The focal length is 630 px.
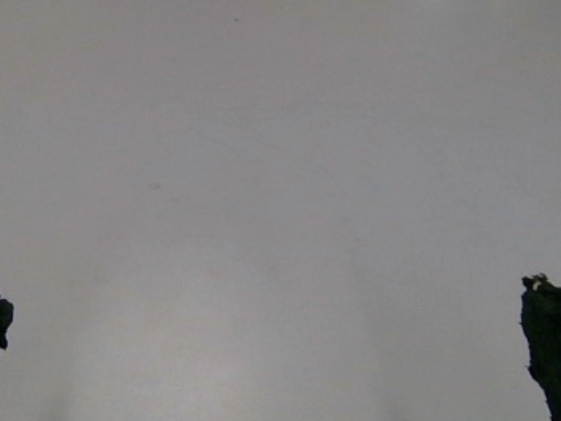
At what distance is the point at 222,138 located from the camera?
32.1 centimetres

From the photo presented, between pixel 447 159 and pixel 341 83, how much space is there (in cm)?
9.6

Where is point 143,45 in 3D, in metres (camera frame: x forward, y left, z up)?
(0.418, 0.093, 0.113)

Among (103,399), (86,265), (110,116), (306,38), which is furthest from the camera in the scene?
(306,38)

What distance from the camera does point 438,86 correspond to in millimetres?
406

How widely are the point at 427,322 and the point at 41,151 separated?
0.188m

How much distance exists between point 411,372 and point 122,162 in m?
0.160

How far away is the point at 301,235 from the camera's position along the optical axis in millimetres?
260

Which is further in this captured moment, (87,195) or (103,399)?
(87,195)

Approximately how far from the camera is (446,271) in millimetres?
252

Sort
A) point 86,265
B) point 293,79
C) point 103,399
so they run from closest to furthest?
point 103,399 → point 86,265 → point 293,79

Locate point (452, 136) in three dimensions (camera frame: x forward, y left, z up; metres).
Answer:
(0.349, -0.091, 0.040)

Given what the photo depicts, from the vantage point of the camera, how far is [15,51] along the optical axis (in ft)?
1.281

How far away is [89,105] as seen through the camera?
337mm

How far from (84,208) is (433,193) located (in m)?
0.156

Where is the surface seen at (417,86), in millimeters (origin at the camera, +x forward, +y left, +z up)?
(403, -84, 78)

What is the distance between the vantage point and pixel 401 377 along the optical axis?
0.205 meters

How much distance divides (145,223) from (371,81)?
204 mm

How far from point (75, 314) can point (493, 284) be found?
0.503 feet

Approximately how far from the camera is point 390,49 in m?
0.454

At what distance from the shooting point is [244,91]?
37.2 cm

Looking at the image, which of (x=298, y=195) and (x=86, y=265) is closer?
(x=86, y=265)

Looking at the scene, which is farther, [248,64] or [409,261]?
[248,64]
